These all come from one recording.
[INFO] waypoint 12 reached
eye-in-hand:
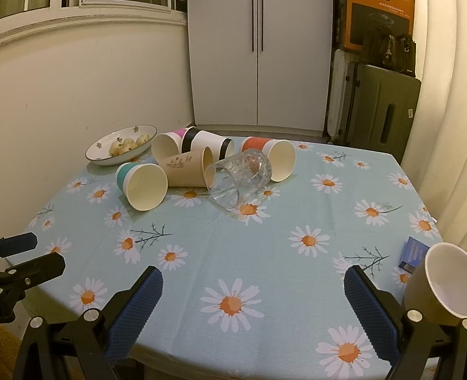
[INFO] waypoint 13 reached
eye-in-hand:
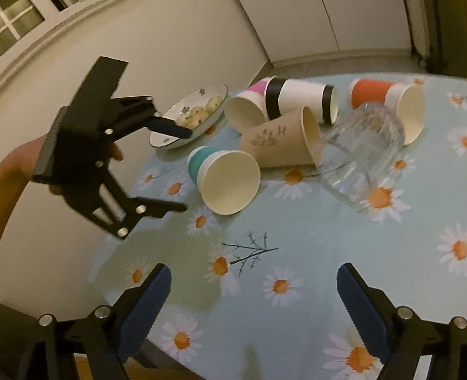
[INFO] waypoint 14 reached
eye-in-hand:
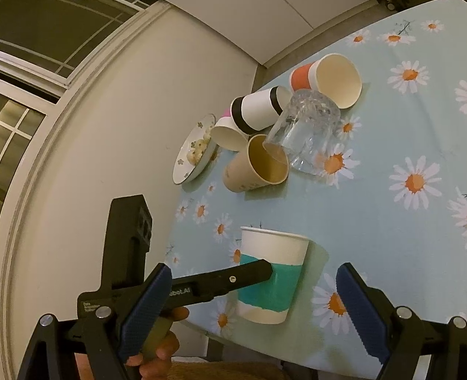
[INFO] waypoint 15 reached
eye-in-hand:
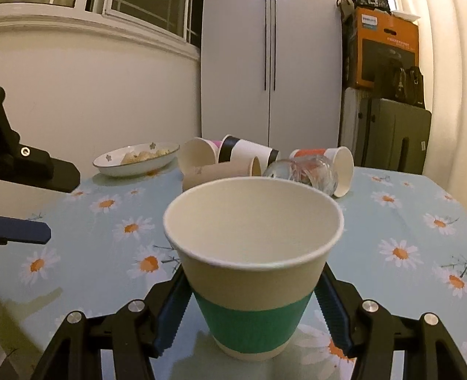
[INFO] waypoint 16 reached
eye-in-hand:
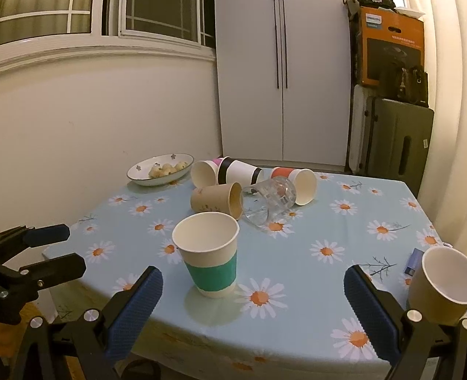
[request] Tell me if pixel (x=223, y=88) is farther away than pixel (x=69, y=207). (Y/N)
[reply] Y
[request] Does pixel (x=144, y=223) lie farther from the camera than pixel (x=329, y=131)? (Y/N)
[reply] N
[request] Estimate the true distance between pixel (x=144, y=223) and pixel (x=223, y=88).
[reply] 1.490 m
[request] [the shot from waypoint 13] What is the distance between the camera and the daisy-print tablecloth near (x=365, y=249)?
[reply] 0.175 m
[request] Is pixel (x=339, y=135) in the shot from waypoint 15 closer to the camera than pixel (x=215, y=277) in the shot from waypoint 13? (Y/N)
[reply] N
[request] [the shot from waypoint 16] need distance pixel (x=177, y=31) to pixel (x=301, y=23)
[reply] 0.852 m
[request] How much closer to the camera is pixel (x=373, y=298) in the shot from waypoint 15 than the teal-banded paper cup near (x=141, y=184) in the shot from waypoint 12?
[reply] 0.197 m
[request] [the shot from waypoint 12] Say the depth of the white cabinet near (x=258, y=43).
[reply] 1.302 m
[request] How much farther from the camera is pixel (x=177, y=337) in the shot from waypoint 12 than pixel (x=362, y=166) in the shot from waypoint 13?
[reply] 0.024 m
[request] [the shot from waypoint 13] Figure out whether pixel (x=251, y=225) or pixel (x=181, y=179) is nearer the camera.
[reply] Pixel (x=251, y=225)
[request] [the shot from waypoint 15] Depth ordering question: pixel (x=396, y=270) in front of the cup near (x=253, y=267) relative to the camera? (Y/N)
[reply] N
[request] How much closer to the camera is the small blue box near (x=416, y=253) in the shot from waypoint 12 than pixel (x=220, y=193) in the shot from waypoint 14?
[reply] 0.215 m
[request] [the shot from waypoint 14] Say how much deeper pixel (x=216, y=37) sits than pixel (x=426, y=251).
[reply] 1.209 m
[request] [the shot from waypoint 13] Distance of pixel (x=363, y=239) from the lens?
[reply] 0.182 m
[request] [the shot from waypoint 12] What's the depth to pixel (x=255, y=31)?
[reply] 1.251 m
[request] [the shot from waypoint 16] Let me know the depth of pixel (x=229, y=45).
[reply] 1.480 m
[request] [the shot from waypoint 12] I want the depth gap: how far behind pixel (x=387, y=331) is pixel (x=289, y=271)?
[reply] 0.192 m
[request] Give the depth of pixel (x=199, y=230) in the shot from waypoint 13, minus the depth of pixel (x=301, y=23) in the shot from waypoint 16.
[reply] -0.938 m
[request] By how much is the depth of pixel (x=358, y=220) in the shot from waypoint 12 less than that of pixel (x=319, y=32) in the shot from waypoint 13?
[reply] 0.800 m
